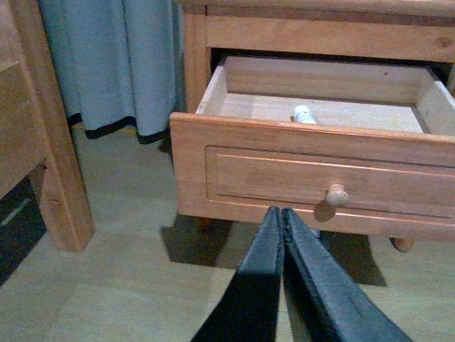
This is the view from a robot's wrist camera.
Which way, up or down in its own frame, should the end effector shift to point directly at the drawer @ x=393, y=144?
down

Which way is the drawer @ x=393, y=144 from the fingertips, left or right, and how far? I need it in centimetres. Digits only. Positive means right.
+14.4

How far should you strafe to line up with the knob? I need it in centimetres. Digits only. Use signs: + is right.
+9.3

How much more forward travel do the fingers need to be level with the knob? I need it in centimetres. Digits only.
23.8

